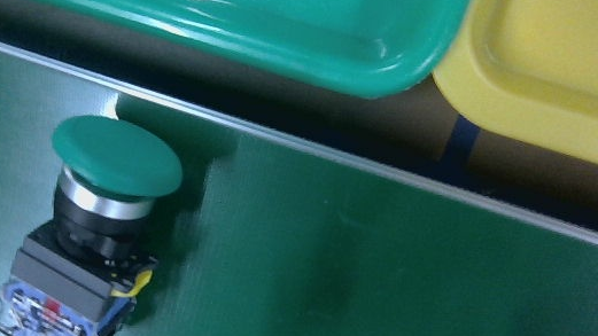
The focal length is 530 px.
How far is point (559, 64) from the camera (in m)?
0.20
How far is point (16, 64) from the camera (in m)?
0.18
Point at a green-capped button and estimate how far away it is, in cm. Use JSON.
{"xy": [114, 155], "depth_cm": 15.2}
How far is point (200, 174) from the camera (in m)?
0.17
